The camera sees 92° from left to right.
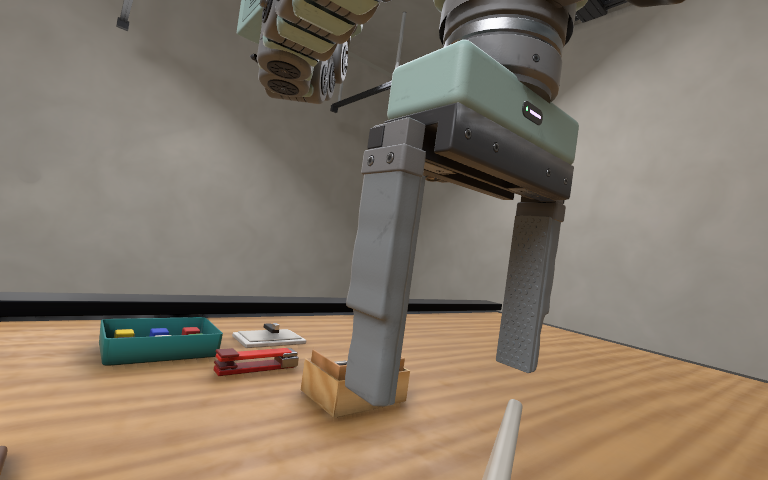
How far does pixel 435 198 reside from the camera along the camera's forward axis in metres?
4.191

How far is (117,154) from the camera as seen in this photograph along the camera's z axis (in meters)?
2.986

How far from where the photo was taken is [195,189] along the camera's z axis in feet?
11.048

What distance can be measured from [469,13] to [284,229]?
12.853ft

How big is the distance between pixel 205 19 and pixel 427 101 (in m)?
4.021

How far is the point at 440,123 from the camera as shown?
0.155m

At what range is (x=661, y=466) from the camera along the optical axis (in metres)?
0.511

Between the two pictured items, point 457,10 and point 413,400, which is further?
point 413,400

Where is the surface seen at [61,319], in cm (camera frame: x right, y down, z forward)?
(-68.8, 17.0, 79.1)

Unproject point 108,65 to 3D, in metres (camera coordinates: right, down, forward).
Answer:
(-2.161, -1.369, 2.907)

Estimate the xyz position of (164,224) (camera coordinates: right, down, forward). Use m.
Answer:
(-1.915, -0.135, 3.234)

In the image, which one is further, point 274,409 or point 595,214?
point 595,214

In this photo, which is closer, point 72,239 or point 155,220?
point 72,239

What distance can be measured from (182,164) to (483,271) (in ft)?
9.632

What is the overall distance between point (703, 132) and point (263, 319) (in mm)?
2953

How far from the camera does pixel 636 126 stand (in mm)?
2731

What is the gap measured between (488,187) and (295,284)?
4015 mm

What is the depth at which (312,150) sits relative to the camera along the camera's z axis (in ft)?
13.375

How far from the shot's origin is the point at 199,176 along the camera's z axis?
11.090 feet

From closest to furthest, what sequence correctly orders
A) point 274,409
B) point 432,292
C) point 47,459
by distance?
1. point 47,459
2. point 274,409
3. point 432,292

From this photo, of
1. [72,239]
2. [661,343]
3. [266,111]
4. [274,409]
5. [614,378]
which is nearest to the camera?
[274,409]

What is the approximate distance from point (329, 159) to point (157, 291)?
2163 millimetres

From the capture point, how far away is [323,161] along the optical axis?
13.692ft
